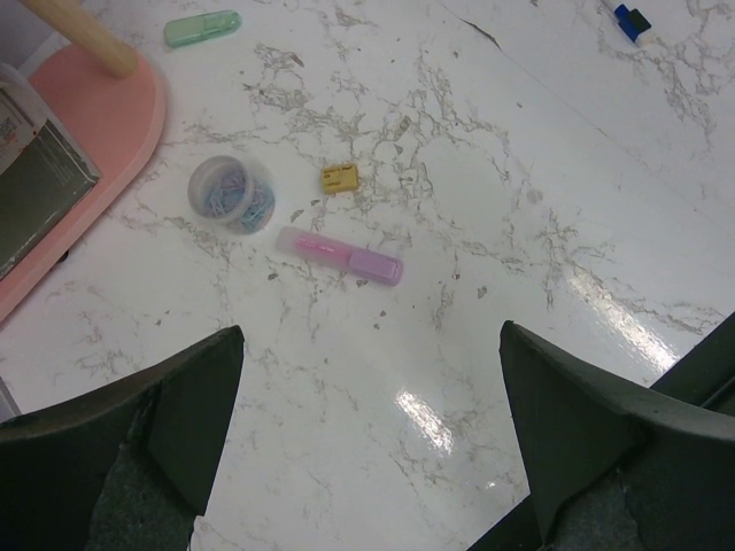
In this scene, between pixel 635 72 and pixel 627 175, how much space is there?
0.302 ft

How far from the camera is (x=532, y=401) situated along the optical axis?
118 millimetres

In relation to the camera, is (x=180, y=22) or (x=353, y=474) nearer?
(x=353, y=474)

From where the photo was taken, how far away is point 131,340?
0.440m

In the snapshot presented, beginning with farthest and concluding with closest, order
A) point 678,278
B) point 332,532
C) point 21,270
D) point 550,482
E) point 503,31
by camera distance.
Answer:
1. point 21,270
2. point 503,31
3. point 332,532
4. point 678,278
5. point 550,482

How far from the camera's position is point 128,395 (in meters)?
0.088

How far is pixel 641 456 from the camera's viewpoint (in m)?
0.070

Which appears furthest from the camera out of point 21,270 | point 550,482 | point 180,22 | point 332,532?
point 180,22

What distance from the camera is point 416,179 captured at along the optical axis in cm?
40.6

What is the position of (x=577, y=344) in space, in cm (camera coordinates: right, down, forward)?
(16.1, 5.4, 35.6)

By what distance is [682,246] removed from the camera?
351 mm

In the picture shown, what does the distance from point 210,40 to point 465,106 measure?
0.285m

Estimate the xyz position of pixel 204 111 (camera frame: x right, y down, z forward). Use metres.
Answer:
(-0.176, -0.172, 0.465)

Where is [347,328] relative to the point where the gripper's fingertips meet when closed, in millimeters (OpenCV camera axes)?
(-22, 27, 248)

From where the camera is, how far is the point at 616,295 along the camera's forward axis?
35.6 centimetres

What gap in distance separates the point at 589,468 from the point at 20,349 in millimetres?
560

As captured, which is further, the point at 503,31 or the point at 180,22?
the point at 180,22

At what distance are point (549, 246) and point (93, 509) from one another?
1.188 feet

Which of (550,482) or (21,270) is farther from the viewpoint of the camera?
(21,270)

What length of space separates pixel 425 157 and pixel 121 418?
366 millimetres

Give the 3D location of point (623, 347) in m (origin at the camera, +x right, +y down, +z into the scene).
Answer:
(0.194, 0.055, 0.349)

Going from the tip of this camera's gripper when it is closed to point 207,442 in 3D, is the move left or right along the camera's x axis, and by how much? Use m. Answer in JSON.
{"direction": "left", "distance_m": 0.042}

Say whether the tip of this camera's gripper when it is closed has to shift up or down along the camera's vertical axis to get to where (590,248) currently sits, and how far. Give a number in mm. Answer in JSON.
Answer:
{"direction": "up", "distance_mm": 42}

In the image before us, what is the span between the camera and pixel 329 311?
40.3cm

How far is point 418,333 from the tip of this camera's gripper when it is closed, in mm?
240

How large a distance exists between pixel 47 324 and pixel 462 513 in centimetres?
44.6

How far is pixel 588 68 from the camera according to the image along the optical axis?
0.389 m
